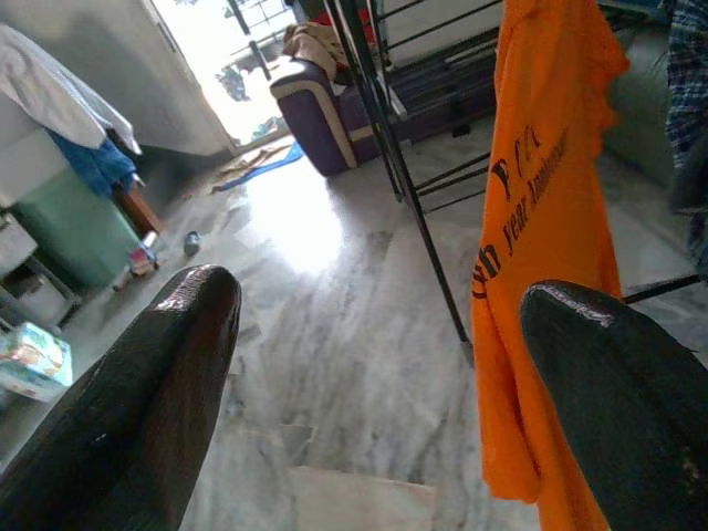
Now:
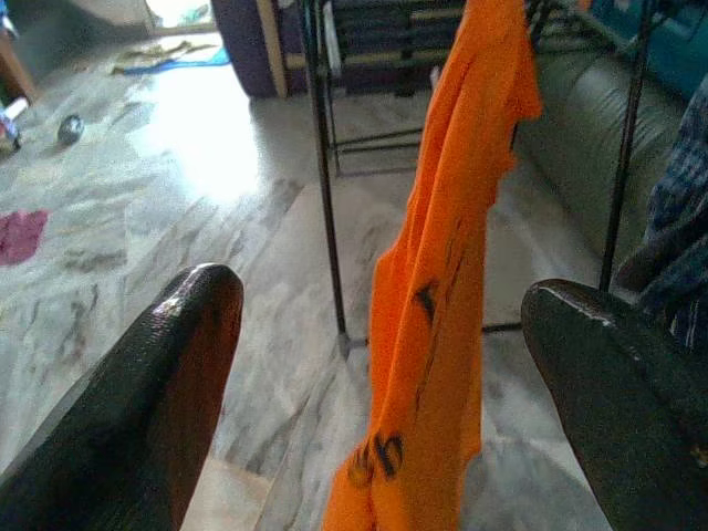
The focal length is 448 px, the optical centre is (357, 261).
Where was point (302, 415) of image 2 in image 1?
[447, 423]
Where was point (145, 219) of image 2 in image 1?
[266, 295]
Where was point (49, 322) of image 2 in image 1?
hidden
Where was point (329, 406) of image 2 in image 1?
[470, 411]
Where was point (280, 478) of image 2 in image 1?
[442, 482]
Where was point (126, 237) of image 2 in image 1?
[255, 313]
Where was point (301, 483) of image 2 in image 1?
[463, 484]
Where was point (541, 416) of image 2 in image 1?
hidden
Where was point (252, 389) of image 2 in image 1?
[395, 411]
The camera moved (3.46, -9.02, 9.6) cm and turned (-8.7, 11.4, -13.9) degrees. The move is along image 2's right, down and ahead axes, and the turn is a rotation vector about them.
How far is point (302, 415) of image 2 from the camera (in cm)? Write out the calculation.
Same point in image 1: (447, 423)
Lens distortion: small
Without the rotation = (447, 423) rotated by (8.7, -11.4, 13.9) degrees = (324, 354)
Shift in y = 354 - 415 = -61 px
Pixels from centre = 354 - 261 = 93 px
Depth = (focal length * move down - pixels from centre * move ahead) / shift = (448 * (-9.02) - 93 * 9.6) / (-61) = (-4040.96 - 892.8) / (-61) = -4933.76 / (-61) = 80.9 cm
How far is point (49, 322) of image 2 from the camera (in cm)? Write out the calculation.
Same point in image 1: hidden, so can't triangulate
Estimated depth ≈ 99.4 cm
